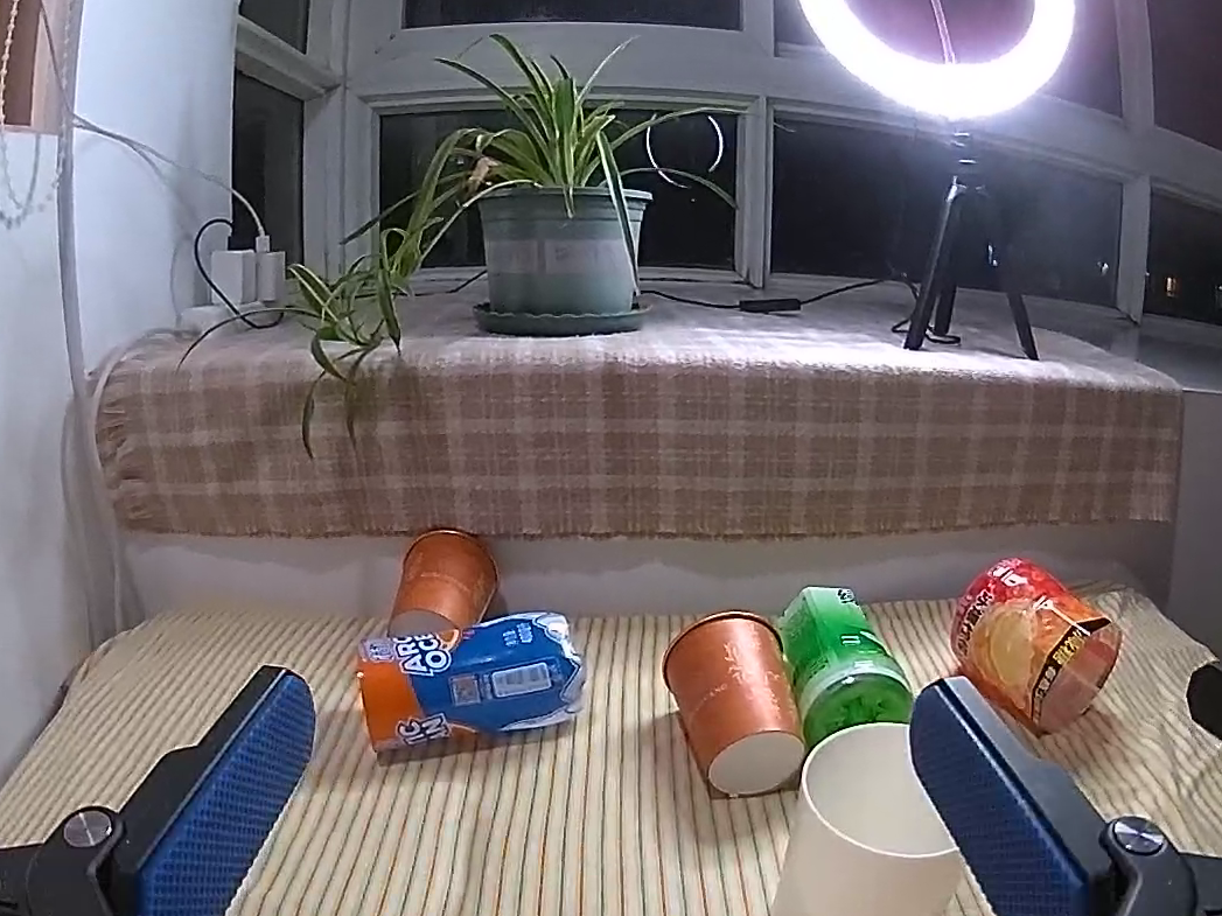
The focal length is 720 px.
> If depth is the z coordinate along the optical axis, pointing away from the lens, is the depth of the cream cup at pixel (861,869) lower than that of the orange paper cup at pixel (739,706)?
yes
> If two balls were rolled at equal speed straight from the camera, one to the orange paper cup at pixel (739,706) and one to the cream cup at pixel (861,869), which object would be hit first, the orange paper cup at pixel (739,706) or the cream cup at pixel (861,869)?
the cream cup
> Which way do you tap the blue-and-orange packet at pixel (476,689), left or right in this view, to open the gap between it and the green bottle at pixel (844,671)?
left
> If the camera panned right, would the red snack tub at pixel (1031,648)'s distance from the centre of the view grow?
no
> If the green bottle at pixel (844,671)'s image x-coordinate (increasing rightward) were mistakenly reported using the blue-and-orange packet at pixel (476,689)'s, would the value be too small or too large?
too small
